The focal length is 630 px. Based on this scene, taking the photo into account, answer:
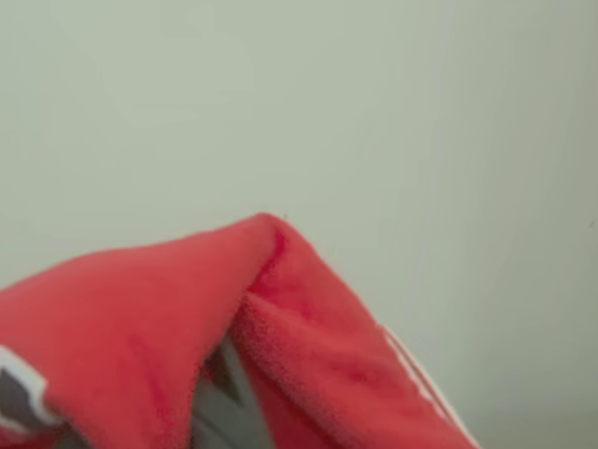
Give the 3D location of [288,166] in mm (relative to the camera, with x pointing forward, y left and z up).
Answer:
(947, 21, 82)

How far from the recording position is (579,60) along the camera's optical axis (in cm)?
115.1

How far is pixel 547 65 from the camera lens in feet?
3.693

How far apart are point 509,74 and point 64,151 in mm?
673

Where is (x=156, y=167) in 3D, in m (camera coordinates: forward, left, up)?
(0.860, 0.193, 0.081)

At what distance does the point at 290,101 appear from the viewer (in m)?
0.939

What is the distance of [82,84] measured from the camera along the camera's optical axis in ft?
2.651

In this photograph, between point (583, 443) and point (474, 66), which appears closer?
point (583, 443)

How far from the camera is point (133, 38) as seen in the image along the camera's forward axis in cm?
83.3

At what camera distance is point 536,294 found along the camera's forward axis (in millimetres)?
1172

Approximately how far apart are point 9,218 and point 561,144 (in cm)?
85.9

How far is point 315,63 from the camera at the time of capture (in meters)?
0.951

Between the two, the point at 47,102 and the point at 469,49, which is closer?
the point at 47,102

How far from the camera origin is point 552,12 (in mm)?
1118

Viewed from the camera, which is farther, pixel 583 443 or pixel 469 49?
pixel 469 49

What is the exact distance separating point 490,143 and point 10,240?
730 millimetres

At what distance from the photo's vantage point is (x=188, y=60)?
86.8 cm

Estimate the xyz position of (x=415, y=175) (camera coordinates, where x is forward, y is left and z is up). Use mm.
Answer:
(1042, -160, 69)

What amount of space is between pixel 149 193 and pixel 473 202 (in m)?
0.513

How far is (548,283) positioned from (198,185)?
633 mm

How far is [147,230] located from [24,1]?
0.314 metres
